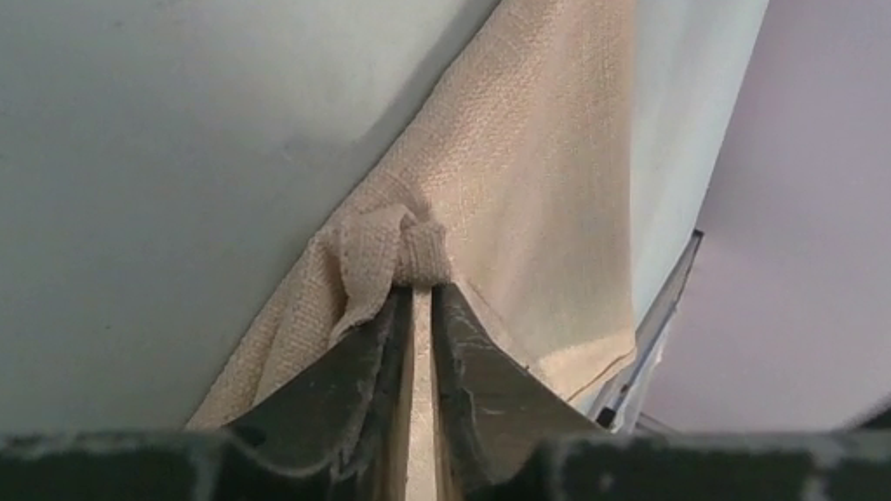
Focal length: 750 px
The straight-line distance between the gripper tips and the napkin at column 543, row 140 is 2.2 inches.
